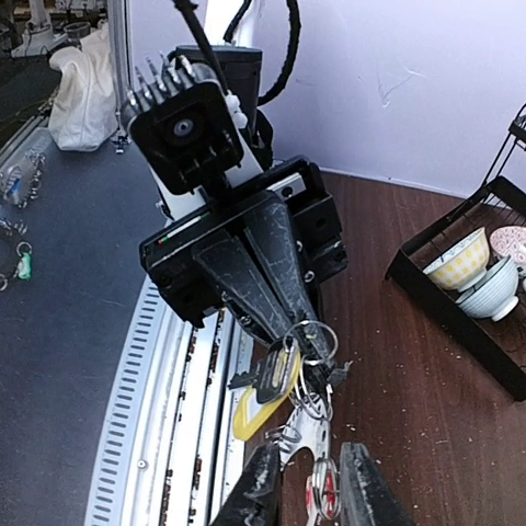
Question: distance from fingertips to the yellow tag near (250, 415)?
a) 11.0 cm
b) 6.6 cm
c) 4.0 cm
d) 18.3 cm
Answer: c)

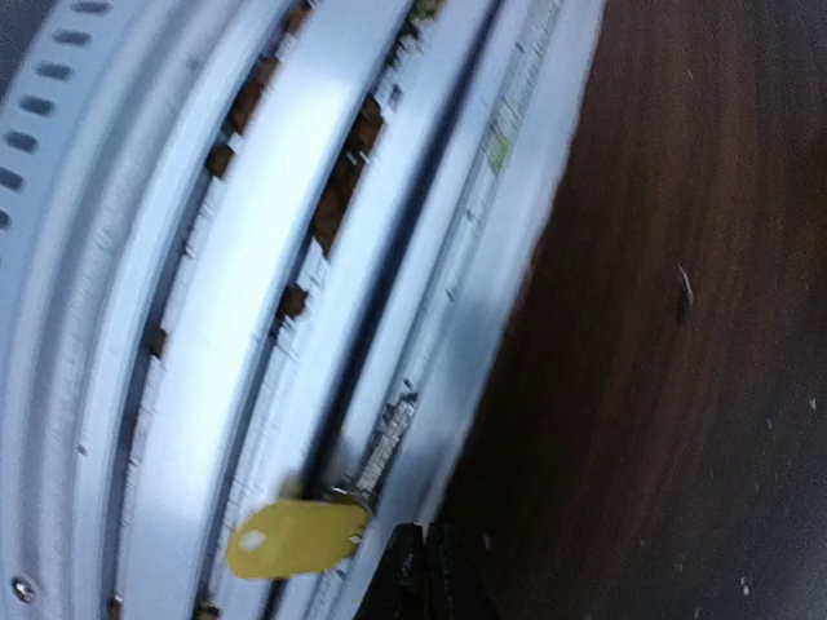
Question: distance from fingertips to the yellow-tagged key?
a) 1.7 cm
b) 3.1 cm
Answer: b)

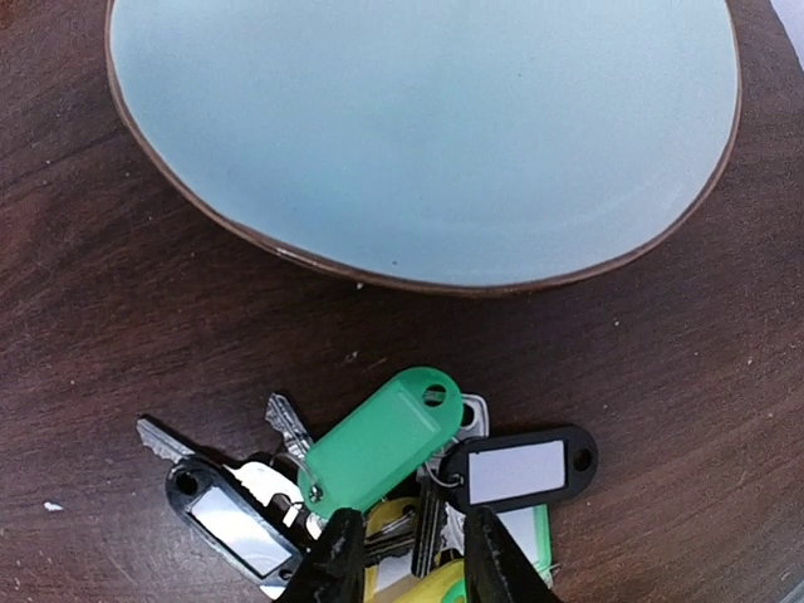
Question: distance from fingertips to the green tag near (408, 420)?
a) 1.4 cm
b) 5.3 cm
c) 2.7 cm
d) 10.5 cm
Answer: c)

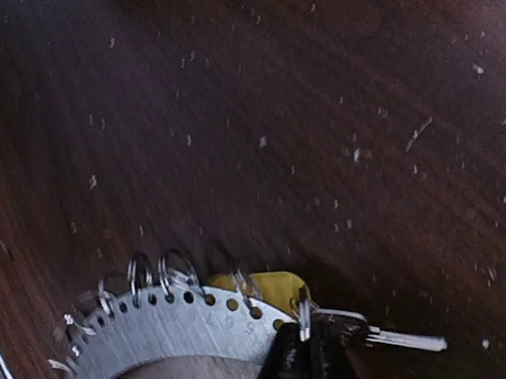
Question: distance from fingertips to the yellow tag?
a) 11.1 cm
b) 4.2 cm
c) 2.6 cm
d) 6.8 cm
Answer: b)

